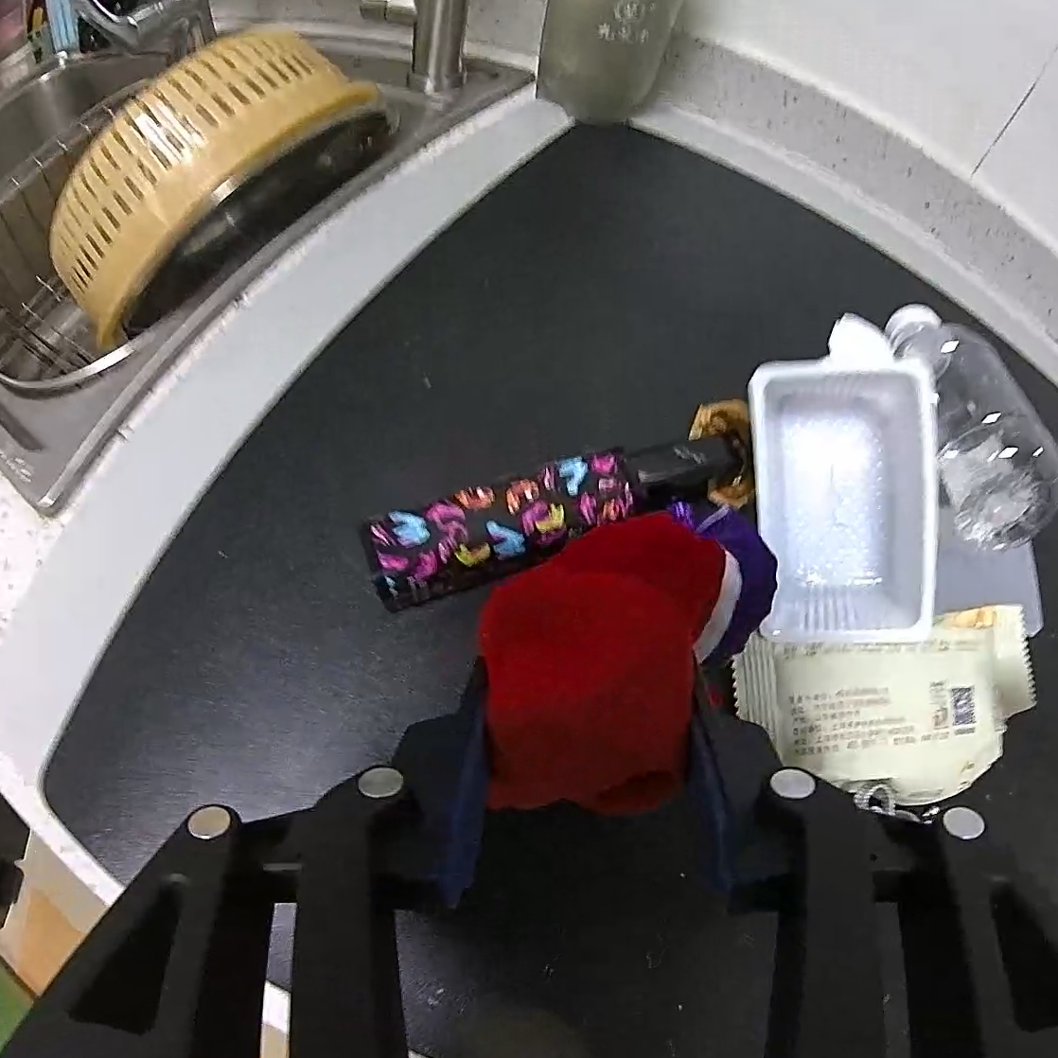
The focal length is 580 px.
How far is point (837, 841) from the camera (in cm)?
6.3
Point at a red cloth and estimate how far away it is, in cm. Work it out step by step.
Location: (583, 638)
Edge pixels: (483, 657), (694, 666)
Span in pixels = √((694 - 483)² + (666 - 657)²) = 211 px
True span ≈ 3.9 cm
Distance from the camera = focal length · true span / span in pixels = 580 · 3.9 / 211 = 10.7 cm
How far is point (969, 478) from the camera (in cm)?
17.2
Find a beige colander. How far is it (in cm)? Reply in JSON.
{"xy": [241, 99], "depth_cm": 16.2}
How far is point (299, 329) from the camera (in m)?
0.198
